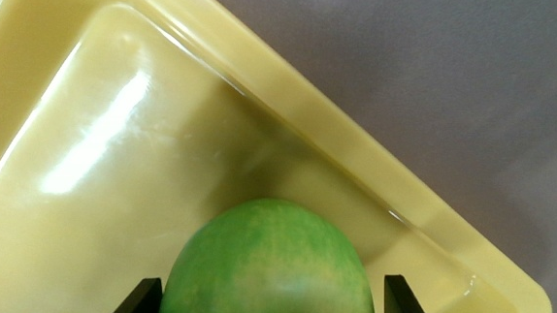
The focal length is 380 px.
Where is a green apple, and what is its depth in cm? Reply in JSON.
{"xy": [269, 285], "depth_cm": 11.3}
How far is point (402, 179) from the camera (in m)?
0.128
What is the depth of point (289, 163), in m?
0.157
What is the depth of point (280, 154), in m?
0.155
